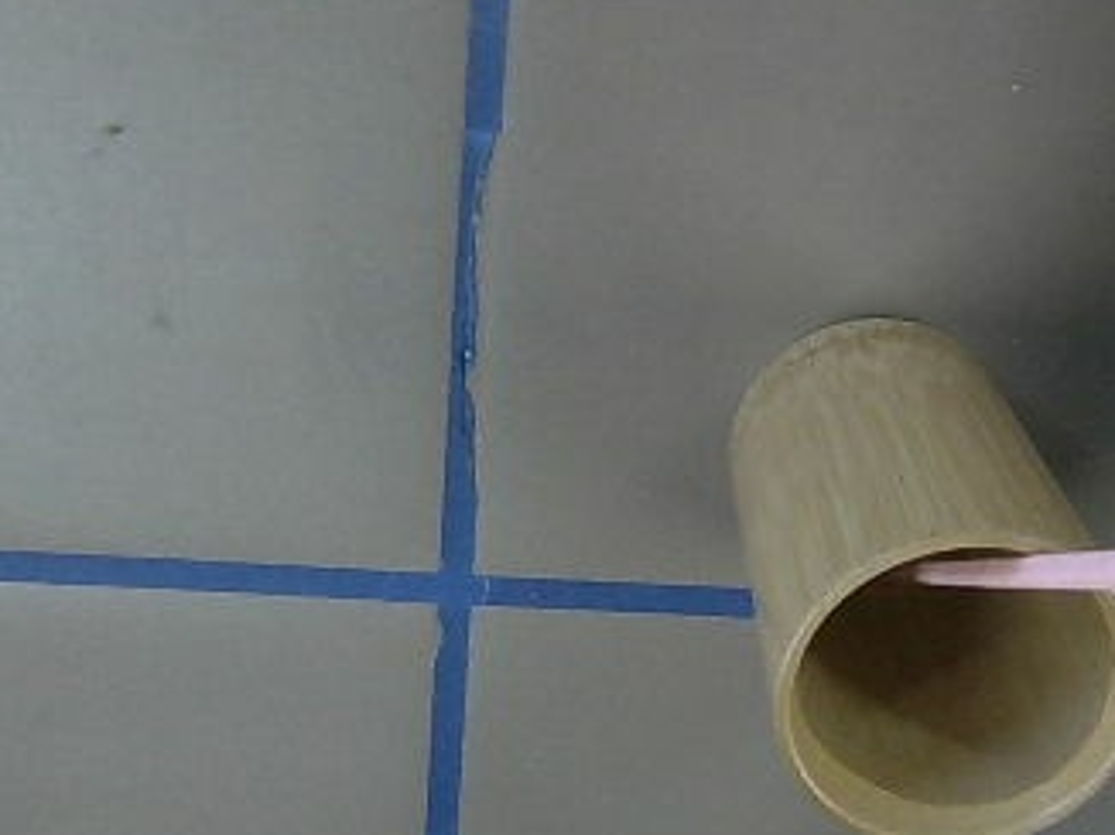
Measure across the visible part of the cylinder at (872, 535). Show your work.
Actual size ≈ 12.9 cm
Edge pixels: (773, 365), (1042, 825)
Size in pixels = √((1042 − 773)² + (825 − 365)²) = 533 px
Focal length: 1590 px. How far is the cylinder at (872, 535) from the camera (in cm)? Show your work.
Distance = focal length × actual size ÷ size in pixels = 1590 × 12.9 ÷ 533 = 38.5 cm
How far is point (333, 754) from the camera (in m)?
0.473
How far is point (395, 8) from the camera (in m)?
0.386
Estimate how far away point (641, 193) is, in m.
0.410
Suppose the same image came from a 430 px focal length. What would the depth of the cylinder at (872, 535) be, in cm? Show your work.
Distance = focal length × actual size ÷ size in pixels = 430 × 12.9 ÷ 533 = 10.4 cm
